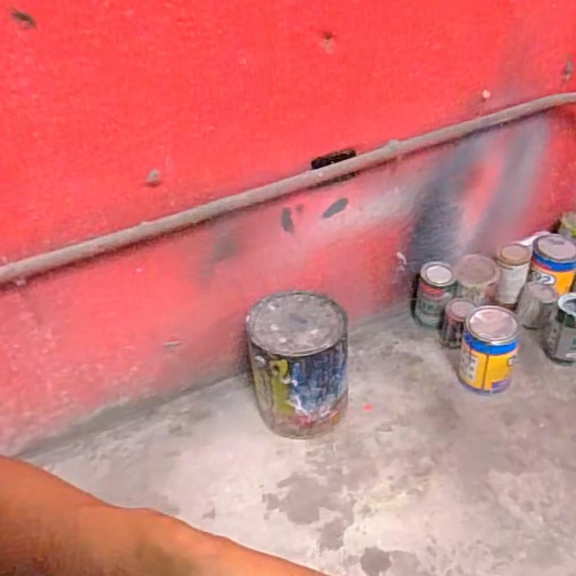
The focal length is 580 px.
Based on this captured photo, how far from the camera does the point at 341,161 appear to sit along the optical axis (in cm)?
96.1

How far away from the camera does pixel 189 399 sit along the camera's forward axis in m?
1.075

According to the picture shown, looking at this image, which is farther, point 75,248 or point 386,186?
point 386,186

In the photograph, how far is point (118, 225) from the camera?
2.836 ft

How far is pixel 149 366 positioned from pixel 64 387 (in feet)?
0.429

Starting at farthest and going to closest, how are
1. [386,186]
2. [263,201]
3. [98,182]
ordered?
[386,186], [263,201], [98,182]

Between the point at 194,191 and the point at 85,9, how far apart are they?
0.244 meters

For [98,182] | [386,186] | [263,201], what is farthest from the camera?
[386,186]

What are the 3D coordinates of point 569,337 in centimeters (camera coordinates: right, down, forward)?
(54.1, 9.4, 104.1)

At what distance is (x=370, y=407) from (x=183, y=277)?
1.291 feet

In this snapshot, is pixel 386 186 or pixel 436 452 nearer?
pixel 436 452

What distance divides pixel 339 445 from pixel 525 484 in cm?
31.8

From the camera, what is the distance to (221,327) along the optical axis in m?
1.029

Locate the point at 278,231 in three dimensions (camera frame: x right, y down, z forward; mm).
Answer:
(-9, -87, 978)

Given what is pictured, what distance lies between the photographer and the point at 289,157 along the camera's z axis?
92.8 cm

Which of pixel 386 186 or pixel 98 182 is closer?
pixel 98 182

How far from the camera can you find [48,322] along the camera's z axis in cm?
90.1

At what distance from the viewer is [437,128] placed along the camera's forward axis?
1.004m

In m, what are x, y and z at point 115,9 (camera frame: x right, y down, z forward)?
(-0.189, -0.312, 0.754)

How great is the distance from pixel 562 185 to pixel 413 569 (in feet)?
2.801

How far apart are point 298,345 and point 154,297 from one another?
23.5 centimetres

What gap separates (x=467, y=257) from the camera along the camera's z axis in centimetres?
117.8

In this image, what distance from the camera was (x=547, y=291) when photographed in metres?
1.141
